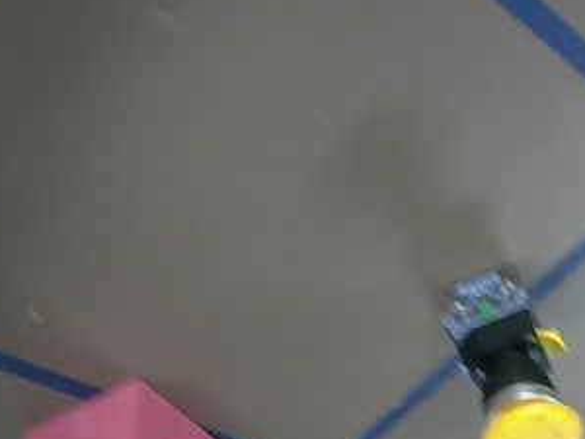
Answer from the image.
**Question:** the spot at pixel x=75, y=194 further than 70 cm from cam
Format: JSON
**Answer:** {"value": false}

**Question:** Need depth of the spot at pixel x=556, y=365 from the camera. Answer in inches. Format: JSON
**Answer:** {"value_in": 16.4}

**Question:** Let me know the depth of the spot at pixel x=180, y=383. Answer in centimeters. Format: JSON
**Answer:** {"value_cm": 40.3}

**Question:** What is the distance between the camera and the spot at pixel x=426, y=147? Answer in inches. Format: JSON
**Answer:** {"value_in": 13.1}

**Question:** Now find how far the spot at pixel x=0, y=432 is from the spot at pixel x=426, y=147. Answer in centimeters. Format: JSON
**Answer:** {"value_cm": 22.4}

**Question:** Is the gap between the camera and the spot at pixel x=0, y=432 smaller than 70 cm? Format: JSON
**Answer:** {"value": true}

